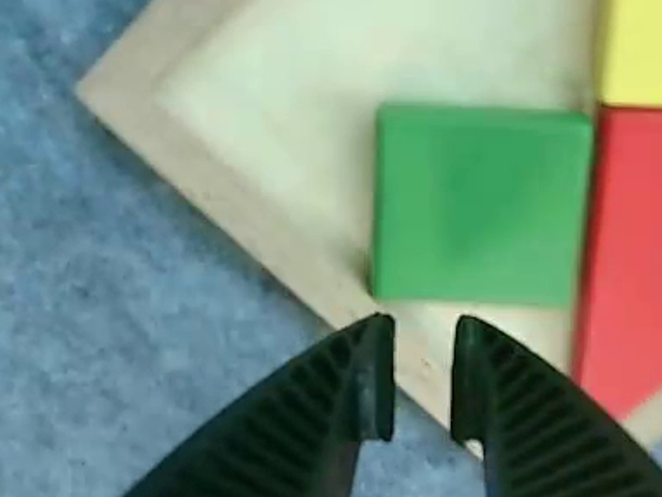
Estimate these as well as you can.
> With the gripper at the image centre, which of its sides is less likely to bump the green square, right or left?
left
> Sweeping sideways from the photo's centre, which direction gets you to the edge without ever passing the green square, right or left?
left
